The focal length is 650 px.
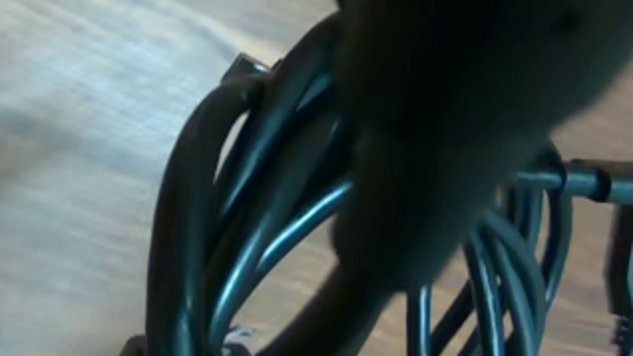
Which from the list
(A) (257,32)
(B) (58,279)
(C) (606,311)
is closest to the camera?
(B) (58,279)

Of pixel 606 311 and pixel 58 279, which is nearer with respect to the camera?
pixel 58 279

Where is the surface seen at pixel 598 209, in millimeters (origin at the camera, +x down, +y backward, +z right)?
(18, -422, 165)

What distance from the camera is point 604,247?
42.3 cm

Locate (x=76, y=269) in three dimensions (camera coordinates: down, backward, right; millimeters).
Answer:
(39, -266, -103)

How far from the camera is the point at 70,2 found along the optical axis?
261mm

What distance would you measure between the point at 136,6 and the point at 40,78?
54 millimetres

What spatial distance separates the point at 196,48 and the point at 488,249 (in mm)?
195

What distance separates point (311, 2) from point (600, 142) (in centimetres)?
20.9

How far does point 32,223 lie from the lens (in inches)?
10.10

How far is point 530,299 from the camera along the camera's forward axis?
0.141 m

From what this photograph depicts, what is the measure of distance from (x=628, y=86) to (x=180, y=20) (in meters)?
0.291

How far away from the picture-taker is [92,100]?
267 millimetres

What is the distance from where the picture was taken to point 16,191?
0.253 meters

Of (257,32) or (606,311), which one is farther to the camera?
(606,311)

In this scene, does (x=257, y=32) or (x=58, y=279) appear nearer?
(x=58, y=279)

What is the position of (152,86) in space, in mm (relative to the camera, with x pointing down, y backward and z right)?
(-41, -280, -73)

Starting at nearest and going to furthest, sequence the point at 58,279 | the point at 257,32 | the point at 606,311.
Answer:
the point at 58,279 < the point at 257,32 < the point at 606,311

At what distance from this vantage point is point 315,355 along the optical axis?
8.7 cm

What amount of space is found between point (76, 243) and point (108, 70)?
76mm

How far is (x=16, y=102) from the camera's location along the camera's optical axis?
0.825 feet

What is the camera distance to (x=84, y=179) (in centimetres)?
26.7
